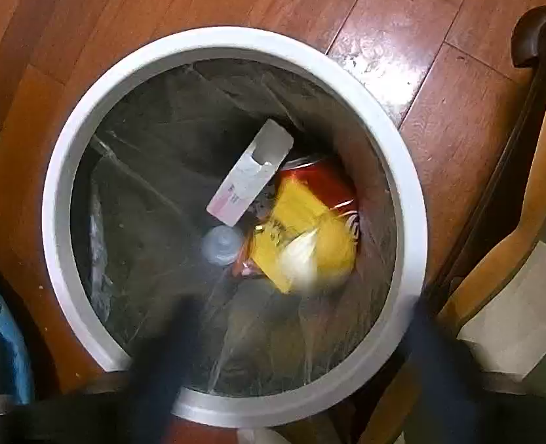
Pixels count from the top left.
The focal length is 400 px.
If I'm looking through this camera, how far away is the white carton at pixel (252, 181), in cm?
38.4 centimeters

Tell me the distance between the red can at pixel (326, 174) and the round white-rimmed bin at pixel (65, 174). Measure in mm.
230 millimeters

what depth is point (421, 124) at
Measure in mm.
454 millimeters

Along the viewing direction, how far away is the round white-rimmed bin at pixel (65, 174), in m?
0.254 meters

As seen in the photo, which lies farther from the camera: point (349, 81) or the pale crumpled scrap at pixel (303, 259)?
the pale crumpled scrap at pixel (303, 259)

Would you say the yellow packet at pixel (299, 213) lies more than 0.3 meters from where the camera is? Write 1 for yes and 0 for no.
1

